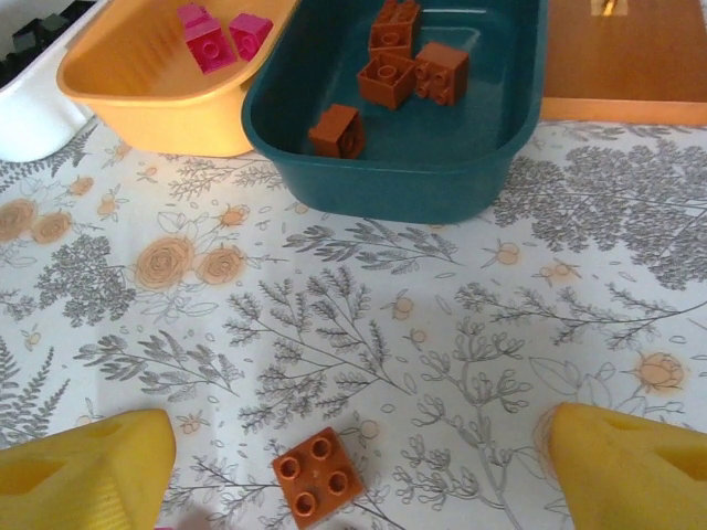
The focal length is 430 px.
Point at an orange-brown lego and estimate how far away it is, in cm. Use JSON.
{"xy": [317, 477], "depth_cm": 18.8}
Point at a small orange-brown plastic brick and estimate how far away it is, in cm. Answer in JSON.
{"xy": [337, 137], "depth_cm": 27.0}
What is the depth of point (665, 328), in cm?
21.6
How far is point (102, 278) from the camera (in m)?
0.286
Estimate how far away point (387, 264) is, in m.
0.259
